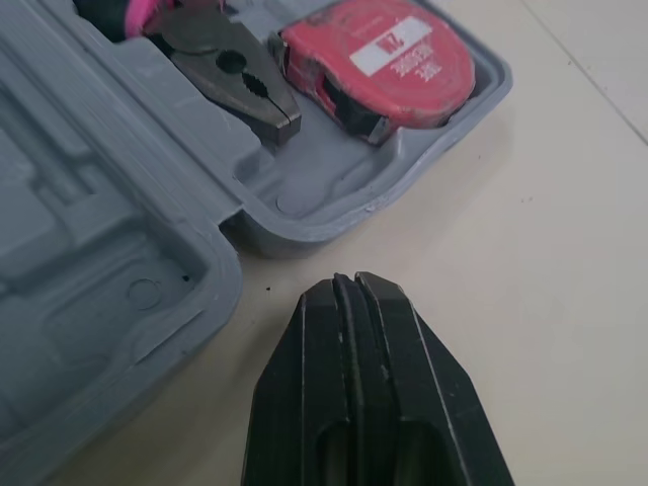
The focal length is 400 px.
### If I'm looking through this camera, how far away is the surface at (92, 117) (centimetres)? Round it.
About 10 cm.

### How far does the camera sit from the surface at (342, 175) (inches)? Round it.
About 5 in.

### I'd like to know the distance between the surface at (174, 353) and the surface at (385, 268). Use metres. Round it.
About 0.06 m.

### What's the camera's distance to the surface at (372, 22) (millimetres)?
About 133 mm.

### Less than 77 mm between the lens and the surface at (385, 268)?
No.

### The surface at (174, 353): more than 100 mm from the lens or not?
No.

